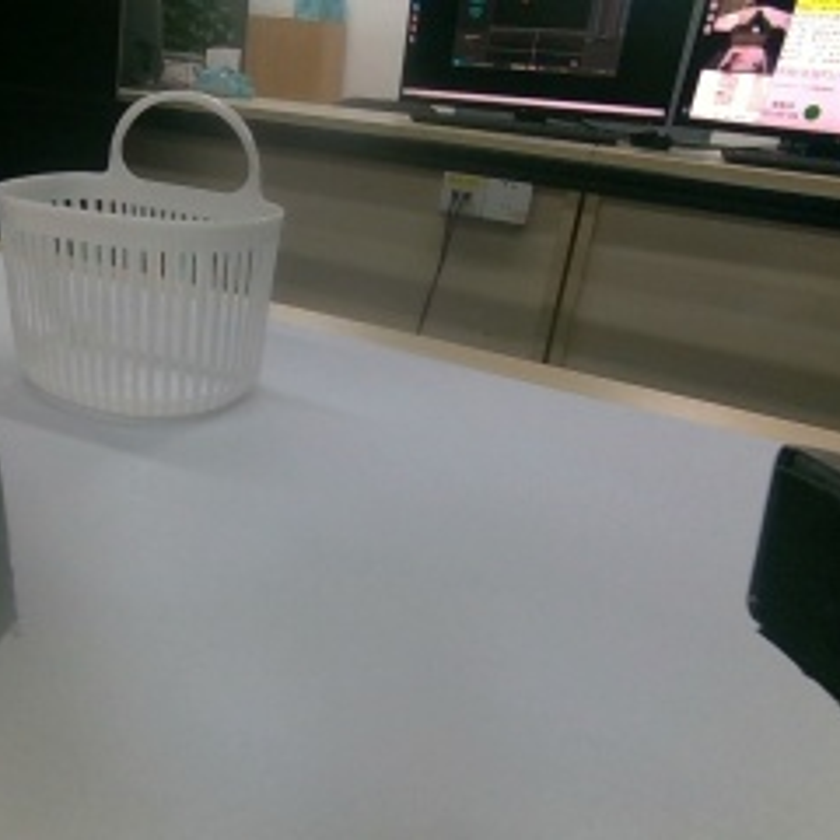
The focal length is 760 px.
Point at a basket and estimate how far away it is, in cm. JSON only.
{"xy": [138, 257], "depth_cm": 31.8}
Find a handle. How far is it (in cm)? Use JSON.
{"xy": [190, 96], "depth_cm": 37.3}
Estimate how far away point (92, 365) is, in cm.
34.4
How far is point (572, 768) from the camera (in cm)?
19.5
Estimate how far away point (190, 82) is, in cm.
201.6
